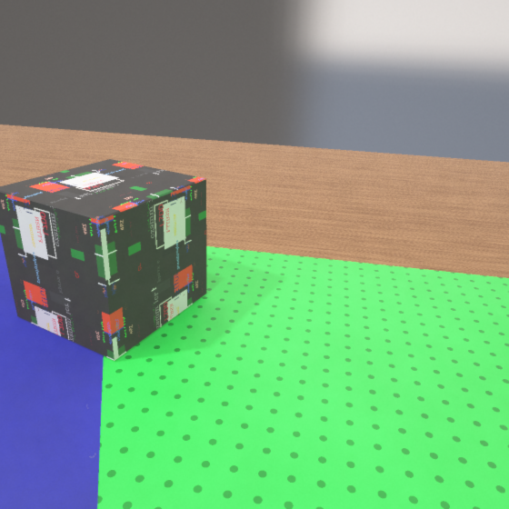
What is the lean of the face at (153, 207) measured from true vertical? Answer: 0 degrees
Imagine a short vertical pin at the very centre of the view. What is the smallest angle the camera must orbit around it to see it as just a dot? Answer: 65 degrees
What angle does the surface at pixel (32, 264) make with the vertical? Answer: 0 degrees
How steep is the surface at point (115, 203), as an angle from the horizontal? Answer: 0 degrees
